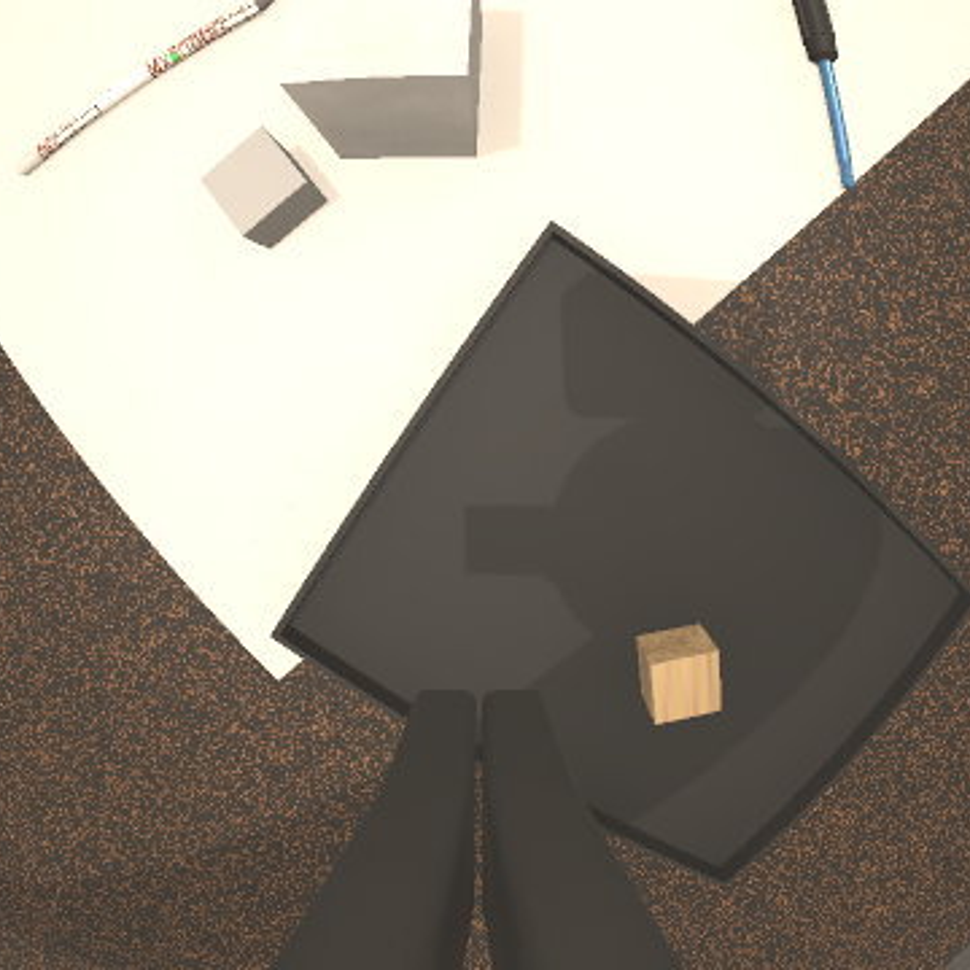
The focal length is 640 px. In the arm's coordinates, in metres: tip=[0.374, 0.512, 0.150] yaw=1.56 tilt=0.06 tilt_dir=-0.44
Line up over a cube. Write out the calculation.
Cube: at (680, 672)
Going straight down, the gripper lands at: (489, 537)
Error right in the image: about 0.066 m
Error up in the image: about -0.042 m
Image right, in the arm's axes = (cos(yaw), sin(yaw)) = (cos(1.56), sin(1.56)) = (0.011, 1.000)
Image up, in the arm's axes = (-sin(yaw), cos(yaw)) = (-1.000, 0.011)
Move = error right * image right + error up * image up = 0.066 * (0.011, 1.000) + (-0.042) * (-1.000, 0.011) = (0.043, 0.066) m
New position = tip + move = (0.374, 0.512) + (0.043, 0.066) = (0.417, 0.578) m
Length of the move = sqrt(0.043^2 + 0.066^2) = 0.079 m
Lined up to begin with (within 0.02 m)? 0.079 >= 0.02, so no
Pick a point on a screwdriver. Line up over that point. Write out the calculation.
Screwdriver: at (823, 55)
Going straight down, the gripper lands at: (489, 537)
Error right in the image: about 0.127 m
Error up in the image: about 0.185 m
Image right, in the arm's axes = (cos(yaw), sin(yaw)) = (cos(1.56), sin(1.56)) = (0.011, 1.000)
Image up, in the arm's axes = (-sin(yaw), cos(yaw)) = (-1.000, 0.011)
Move = error right * image right + error up * image up = 0.127 * (0.011, 1.000) + 0.185 * (-1.000, 0.011) = (-0.184, 0.129) m
New position = tip + move = (0.374, 0.512) + (-0.184, 0.129) = (0.190, 0.641) m
Length of the move = sqrt((-0.184)^2 + 0.129^2) = 0.225 m
Lined up to begin with (within 0.02 m)? 0.225 >= 0.02, so no
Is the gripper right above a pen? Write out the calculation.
Pen: at (141, 79)
Going straight down, the gripper lands at: (489, 537)
Error right in the image: about -0.136 m
Error up in the image: about 0.181 m
Image right, in the arm's axes = (cos(yaw), sin(yaw)) = (cos(1.56), sin(1.56)) = (0.011, 1.000)
Image up, in the arm's axes = (-sin(yaw), cos(yaw)) = (-1.000, 0.011)
Move = error right * image right + error up * image up = -0.136 * (0.011, 1.000) + 0.181 * (-1.000, 0.011) = (-0.182, -0.134) m
New position = tip + move = (0.374, 0.512) + (-0.182, -0.134) = (0.192, 0.378) m
Length of the move = sqrt((-0.182)^2 + (-0.134)^2) = 0.226 m
Lined up (within 0.02 m)? 0.226 >= 0.02, so no
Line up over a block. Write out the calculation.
Block: at (386, 76)
Going straight down, the gripper lands at: (489, 537)
Error right in the image: about -0.024 m
Error up in the image: about 0.135 m
Image right, in the arm's axes = (cos(yaw), sin(yaw)) = (cos(1.56), sin(1.56)) = (0.011, 1.000)
Image up, in the arm's axes = (-sin(yaw), cos(yaw)) = (-1.000, 0.011)
Move = error right * image right + error up * image up = -0.024 * (0.011, 1.000) + 0.135 * (-1.000, 0.011) = (-0.135, -0.023) m
New position = tip + move = (0.374, 0.512) + (-0.135, -0.023) = (0.239, 0.489) m
Length of the move = sqrt((-0.135)^2 + (-0.023)^2) = 0.137 m
Lined up to begin with (within 0.02 m)? 0.137 >= 0.02, so no
